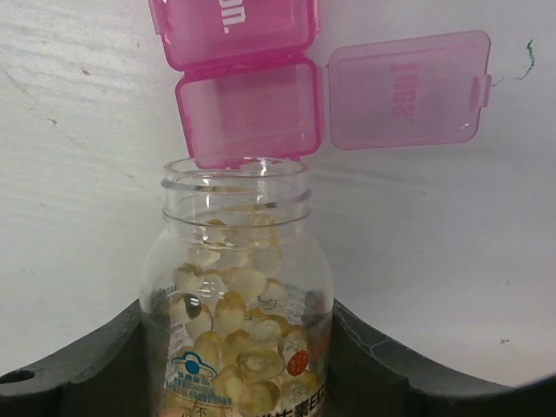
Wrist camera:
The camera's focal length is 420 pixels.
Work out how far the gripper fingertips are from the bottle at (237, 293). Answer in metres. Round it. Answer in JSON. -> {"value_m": 0.05}
